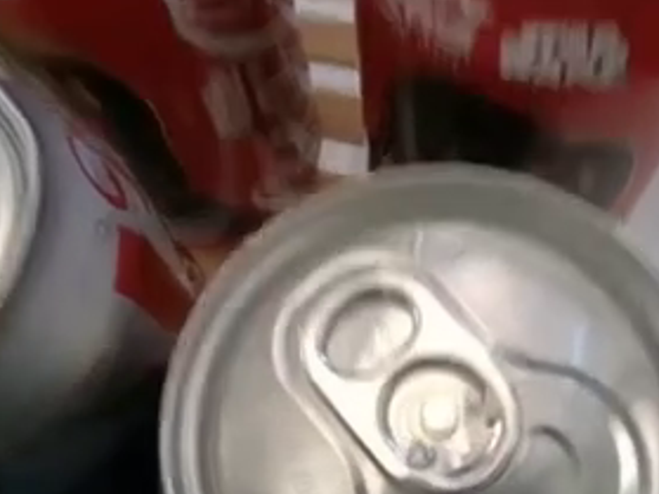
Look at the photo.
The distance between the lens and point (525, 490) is 8.1 cm.
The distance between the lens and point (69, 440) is 8.5 cm.
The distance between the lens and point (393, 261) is 9.2 cm.
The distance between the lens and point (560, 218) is 9.3 cm.
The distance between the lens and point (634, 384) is 8.5 cm.
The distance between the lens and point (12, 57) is 14.4 cm.
